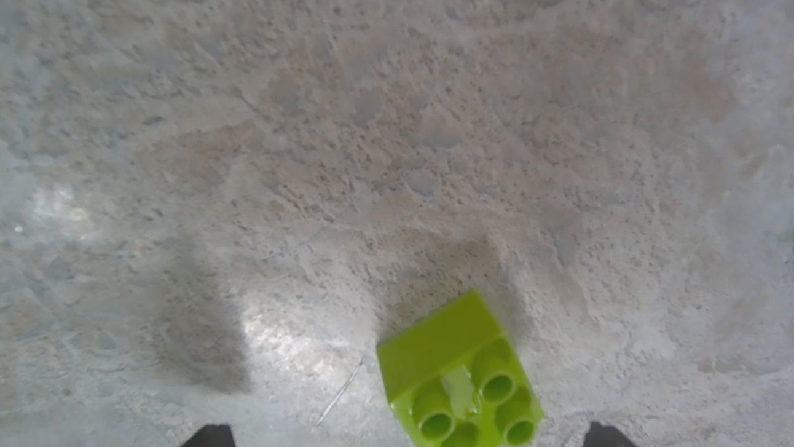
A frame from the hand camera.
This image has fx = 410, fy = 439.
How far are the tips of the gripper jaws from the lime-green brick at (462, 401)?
1.4 centimetres.
